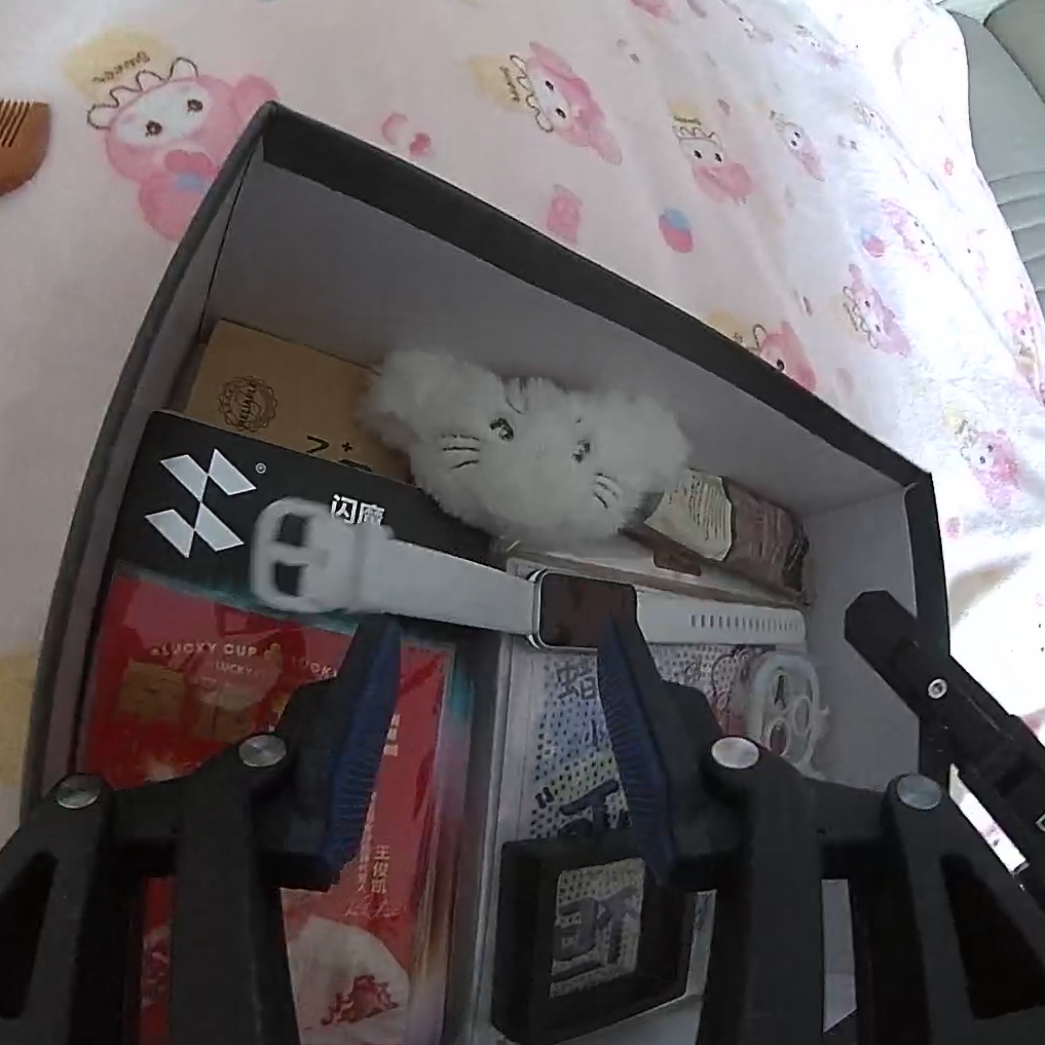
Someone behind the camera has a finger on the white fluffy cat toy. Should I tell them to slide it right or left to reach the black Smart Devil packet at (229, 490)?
Left.

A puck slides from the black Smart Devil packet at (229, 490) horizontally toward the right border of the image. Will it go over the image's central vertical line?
Yes.

